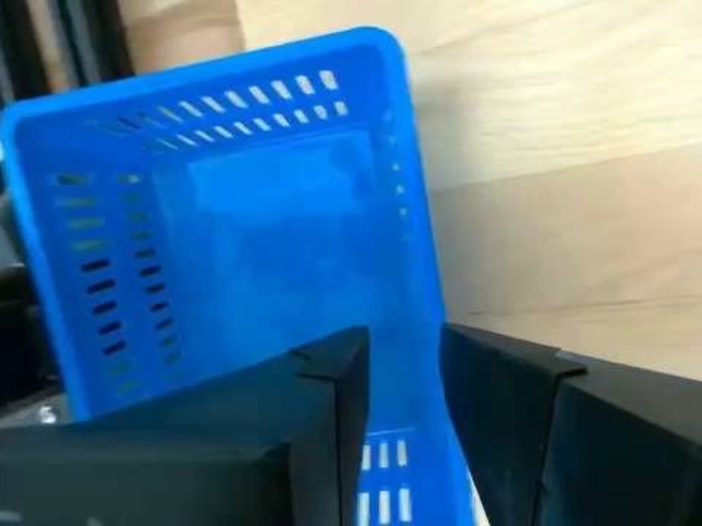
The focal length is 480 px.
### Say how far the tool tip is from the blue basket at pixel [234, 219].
12.0 cm

